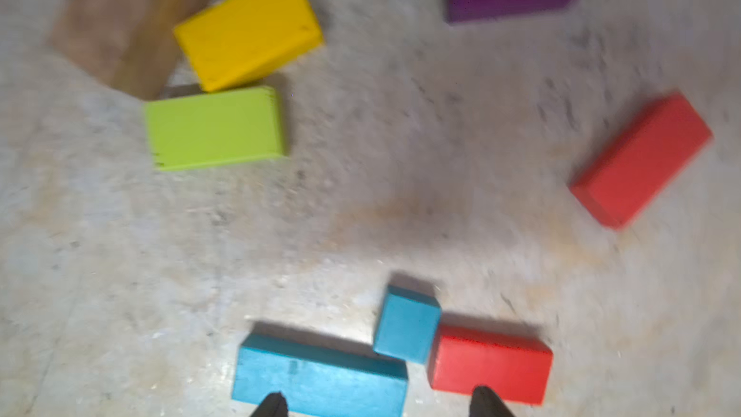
Input: How wide is the teal block located at (x=409, y=318) from the gripper's point of view in m? Round it.
Output: Around 0.03 m
